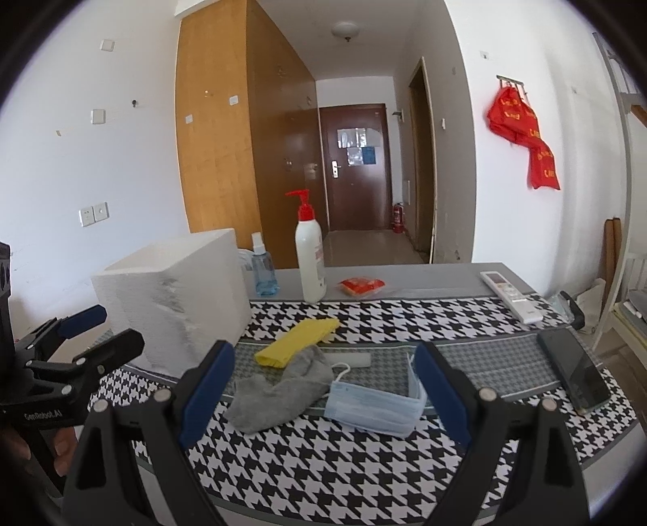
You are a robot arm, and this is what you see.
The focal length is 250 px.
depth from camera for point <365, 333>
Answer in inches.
13.8 in.
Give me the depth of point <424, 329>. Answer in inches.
13.4 in.
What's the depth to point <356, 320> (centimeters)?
38.3 cm.
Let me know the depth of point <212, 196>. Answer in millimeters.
1437 mm.
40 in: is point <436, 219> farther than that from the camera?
Yes.
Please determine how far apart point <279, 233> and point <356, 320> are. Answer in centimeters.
149.1 cm.
